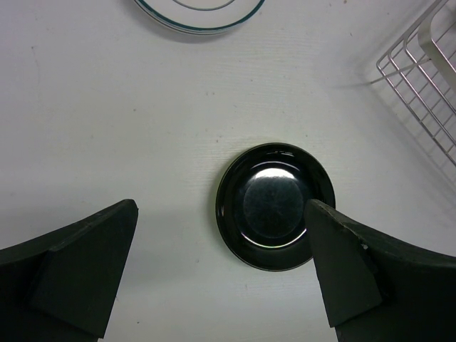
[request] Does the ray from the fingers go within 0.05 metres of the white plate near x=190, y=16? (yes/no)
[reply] yes
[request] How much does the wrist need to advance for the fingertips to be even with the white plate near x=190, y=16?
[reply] 25.4 centimetres
